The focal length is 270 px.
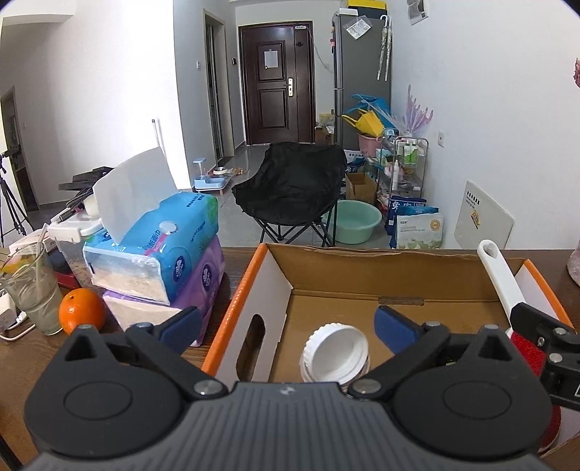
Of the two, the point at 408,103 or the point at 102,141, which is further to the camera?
the point at 102,141

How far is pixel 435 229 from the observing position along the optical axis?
1393 millimetres

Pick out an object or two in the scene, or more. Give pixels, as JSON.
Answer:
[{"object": "counter", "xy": [21, 362]}]

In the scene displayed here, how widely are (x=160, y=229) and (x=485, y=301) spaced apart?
14.95 inches

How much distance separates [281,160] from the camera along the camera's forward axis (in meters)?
1.49

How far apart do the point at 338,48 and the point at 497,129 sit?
192.5cm

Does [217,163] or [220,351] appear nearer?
[220,351]

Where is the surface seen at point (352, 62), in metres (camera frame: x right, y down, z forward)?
(0.615, -1.729, 2.157)

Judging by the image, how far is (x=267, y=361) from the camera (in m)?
0.22

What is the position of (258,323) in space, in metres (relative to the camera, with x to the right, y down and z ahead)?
(-0.026, 0.071, 0.228)

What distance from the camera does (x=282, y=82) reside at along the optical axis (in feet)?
12.29

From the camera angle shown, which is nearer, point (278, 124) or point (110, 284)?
point (110, 284)

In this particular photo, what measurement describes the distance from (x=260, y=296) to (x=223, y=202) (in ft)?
7.36

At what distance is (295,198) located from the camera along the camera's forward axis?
1.41m

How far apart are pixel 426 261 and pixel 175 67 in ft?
8.27

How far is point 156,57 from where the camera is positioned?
1.78 meters

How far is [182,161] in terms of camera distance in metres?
2.34

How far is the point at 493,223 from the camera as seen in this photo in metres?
0.91
